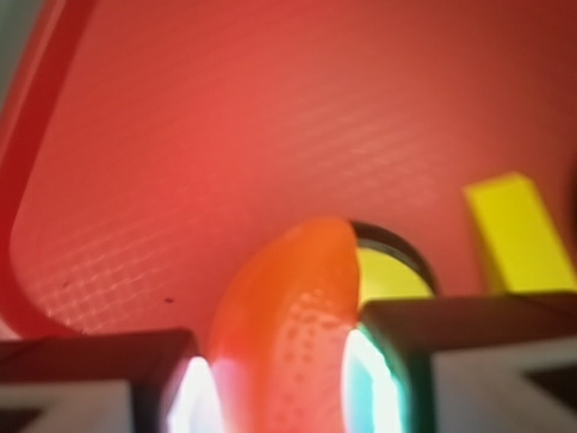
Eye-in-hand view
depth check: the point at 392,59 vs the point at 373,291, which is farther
the point at 392,59
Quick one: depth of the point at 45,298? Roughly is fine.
approximately 0.20m
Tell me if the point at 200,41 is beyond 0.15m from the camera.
yep
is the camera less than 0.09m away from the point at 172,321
nope
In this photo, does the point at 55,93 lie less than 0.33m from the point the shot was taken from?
yep
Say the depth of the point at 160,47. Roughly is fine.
approximately 0.19m
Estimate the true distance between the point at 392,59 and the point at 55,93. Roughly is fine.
approximately 0.17m
